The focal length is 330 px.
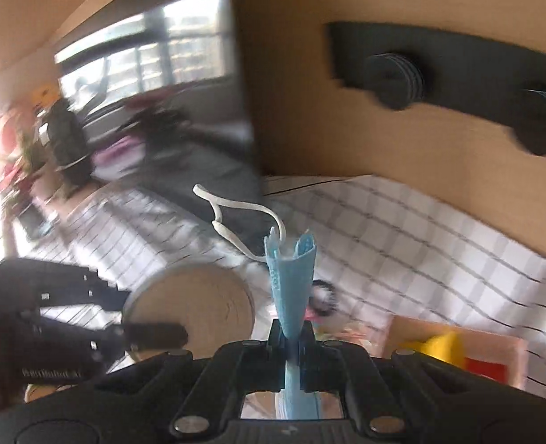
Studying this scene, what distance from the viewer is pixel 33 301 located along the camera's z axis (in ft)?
0.489

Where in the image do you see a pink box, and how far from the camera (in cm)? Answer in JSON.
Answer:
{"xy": [503, 350], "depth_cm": 33.7}

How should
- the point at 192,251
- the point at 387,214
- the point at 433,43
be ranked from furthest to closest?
the point at 192,251
the point at 387,214
the point at 433,43

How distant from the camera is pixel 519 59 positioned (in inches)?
7.92

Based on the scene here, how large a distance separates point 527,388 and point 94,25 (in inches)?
36.49

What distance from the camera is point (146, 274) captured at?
0.591m

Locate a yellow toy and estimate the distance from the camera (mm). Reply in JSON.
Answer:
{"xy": [441, 345], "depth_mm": 333}

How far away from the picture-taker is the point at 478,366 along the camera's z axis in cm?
36.1

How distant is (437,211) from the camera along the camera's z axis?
38.0 cm

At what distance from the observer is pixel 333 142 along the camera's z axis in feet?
1.467

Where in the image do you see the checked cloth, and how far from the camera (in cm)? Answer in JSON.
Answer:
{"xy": [441, 252], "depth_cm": 39.5}

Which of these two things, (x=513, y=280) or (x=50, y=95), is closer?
(x=513, y=280)

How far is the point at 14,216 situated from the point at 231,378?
107.2 cm

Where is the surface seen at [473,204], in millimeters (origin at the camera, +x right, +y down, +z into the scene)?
(236, -24, 339)

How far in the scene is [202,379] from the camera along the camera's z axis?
6.9cm

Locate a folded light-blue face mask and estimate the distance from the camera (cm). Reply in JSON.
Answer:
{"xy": [291, 278], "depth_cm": 10.5}

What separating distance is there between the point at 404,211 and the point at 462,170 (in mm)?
111

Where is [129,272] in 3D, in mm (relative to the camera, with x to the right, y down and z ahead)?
(-287, 96, 610)

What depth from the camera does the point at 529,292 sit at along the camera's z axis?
30.2cm

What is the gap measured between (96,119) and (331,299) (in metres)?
0.670
